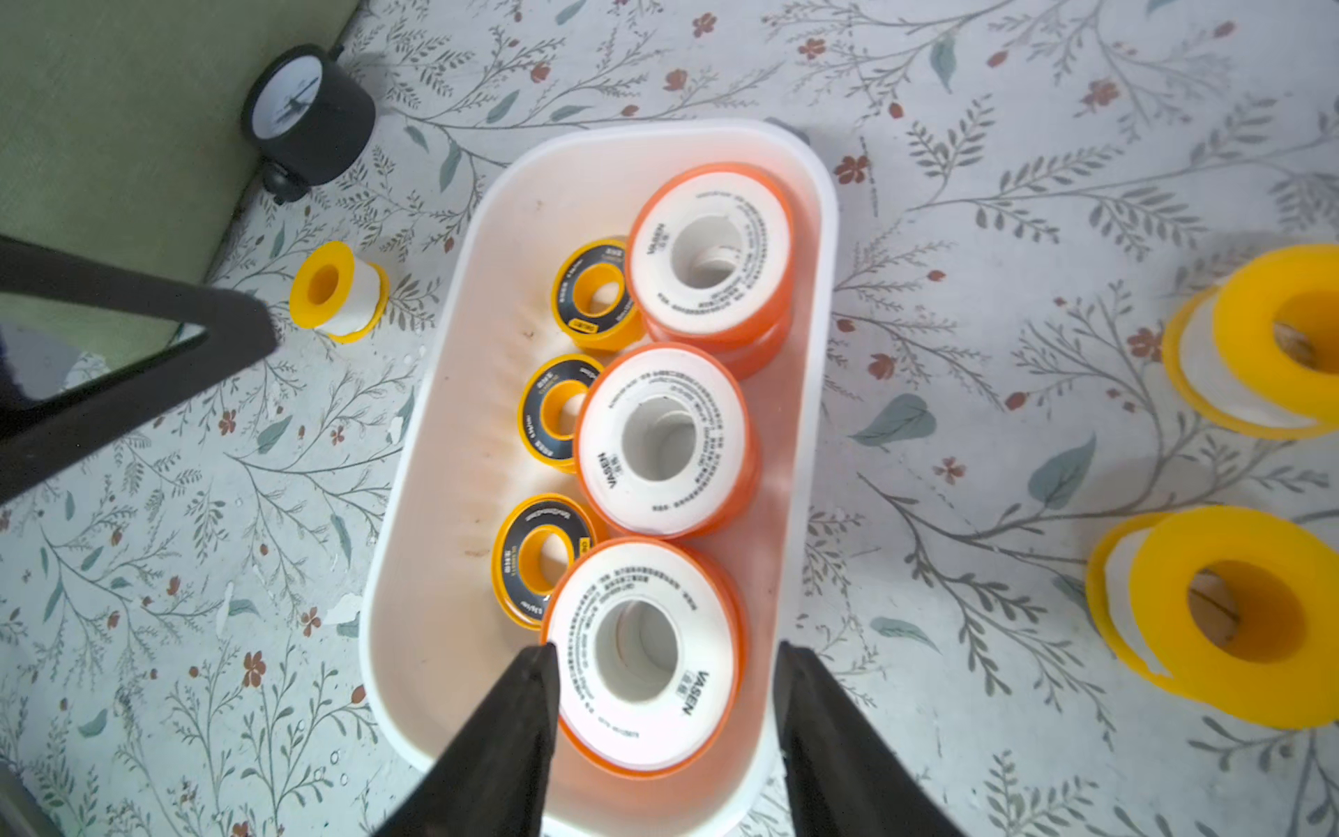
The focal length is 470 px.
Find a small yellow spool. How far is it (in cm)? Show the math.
Location: (341, 286)
Endpoints: (296, 274), (383, 310)
Span in pixels = sqrt((383 - 296)^2 + (310 - 274)^2) = 94 px
Physical span: about 6.1 cm
Distance = focal length * physical span / span in pixels = 470 * 6.1 / 94 = 30.5 cm
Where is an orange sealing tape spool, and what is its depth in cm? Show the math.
Location: (676, 617)
Endpoints: (543, 623), (737, 693)
Span in pixels = sqrt((737 - 543)^2 + (693 - 623)^2) = 206 px
Physical span: about 7.3 cm
Distance = focal length * physical span / span in pixels = 470 * 7.3 / 206 = 16.7 cm
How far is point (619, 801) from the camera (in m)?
0.15
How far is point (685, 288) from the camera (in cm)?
19.7
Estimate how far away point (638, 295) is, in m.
0.20
